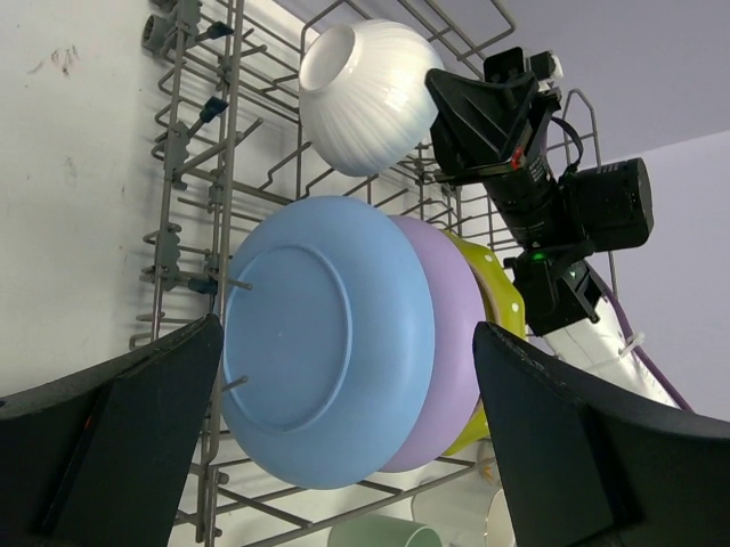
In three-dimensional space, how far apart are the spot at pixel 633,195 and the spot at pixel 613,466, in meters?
About 0.341 meters.
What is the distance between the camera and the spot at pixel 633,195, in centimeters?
34.5 centimeters from the camera.
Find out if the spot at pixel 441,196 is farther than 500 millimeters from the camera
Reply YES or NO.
YES
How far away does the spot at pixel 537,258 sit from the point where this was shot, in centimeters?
Around 40.1 centimeters.
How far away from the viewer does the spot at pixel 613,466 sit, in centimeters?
Close to 6.6 centimeters.
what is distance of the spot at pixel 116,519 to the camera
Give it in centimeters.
The depth is 9.0 centimeters.
